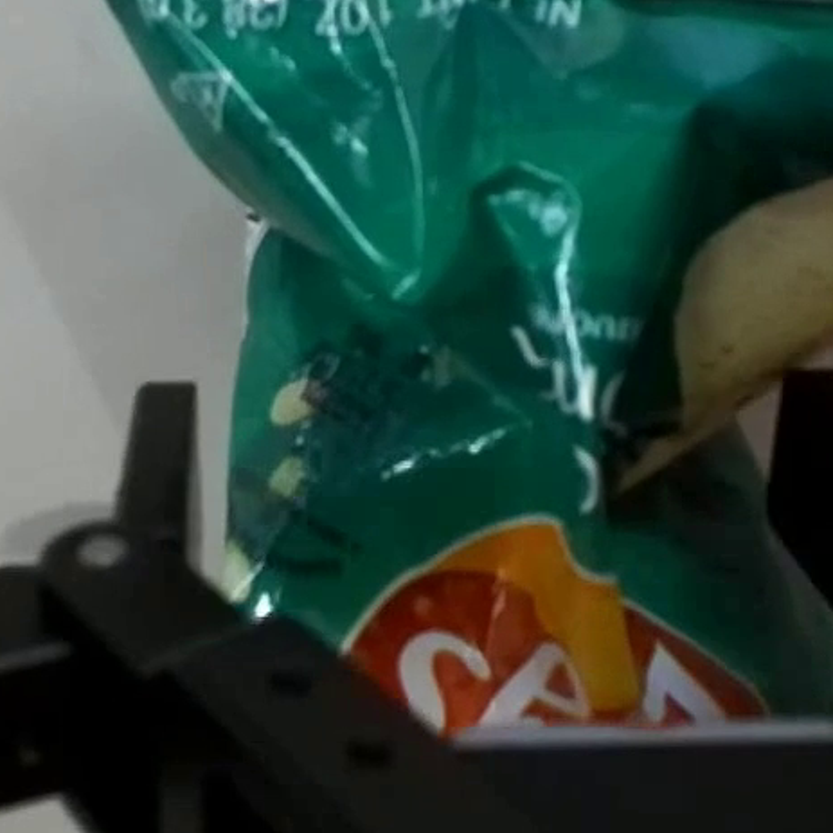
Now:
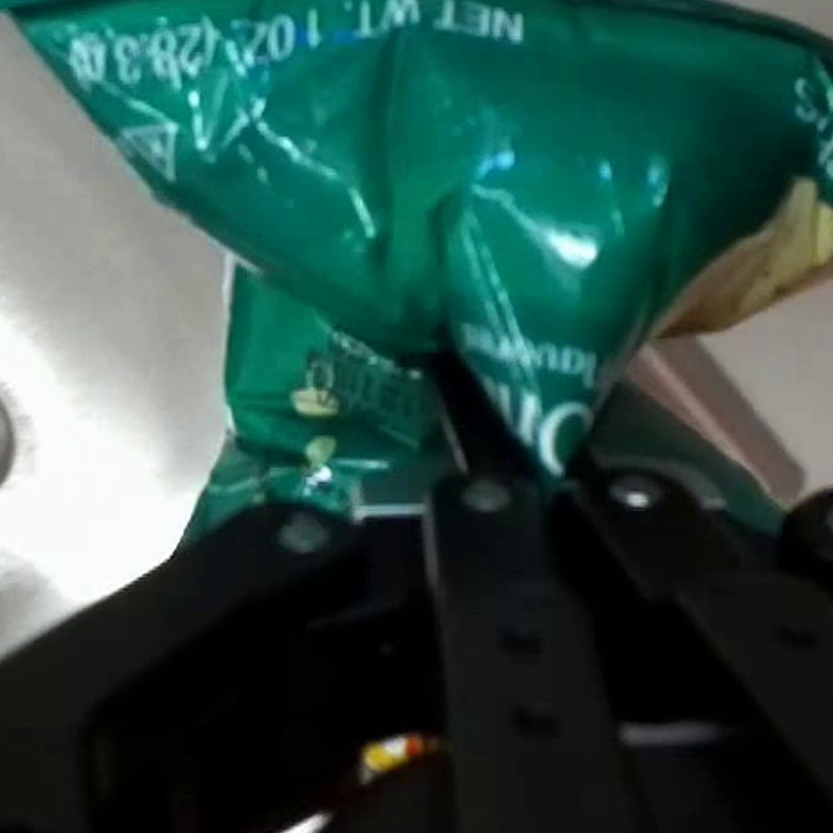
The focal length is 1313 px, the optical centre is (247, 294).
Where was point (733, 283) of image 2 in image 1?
moved
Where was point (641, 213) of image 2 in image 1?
moved
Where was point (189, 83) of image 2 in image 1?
moved
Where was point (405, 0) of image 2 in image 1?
moved
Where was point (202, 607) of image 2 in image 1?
on the gripper
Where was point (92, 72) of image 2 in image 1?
moved
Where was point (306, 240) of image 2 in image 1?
moved
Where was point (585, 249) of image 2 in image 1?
moved
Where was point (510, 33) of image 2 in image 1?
moved
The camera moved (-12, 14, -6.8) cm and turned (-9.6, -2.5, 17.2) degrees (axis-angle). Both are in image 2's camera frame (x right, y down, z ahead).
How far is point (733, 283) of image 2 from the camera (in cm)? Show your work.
Same point in image 1: it moved, so can't triangulate
Estimated depth ≈ 14.0 cm
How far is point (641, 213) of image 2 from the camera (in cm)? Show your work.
Same point in image 1: it moved, so can't triangulate
Estimated depth ≈ 12.6 cm
